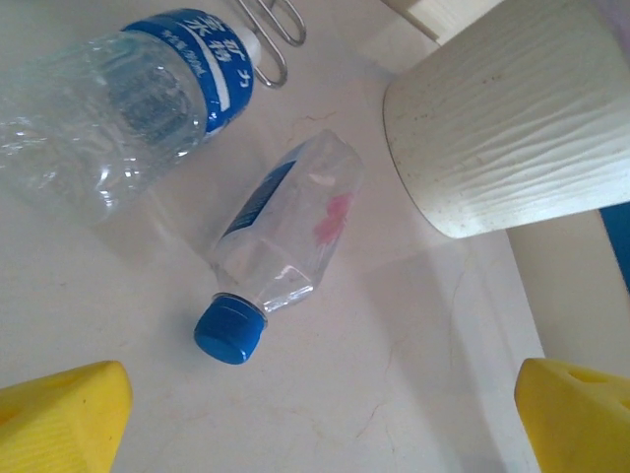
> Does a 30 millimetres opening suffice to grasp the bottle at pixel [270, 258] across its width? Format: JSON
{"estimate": false}
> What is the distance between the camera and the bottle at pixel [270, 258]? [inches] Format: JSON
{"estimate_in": 7.9}
